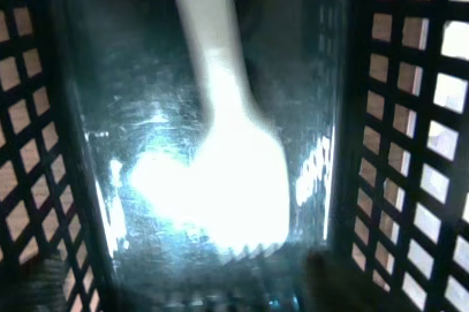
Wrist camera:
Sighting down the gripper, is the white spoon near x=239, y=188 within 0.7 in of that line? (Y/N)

N

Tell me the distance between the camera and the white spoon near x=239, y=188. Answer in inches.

6.1 in

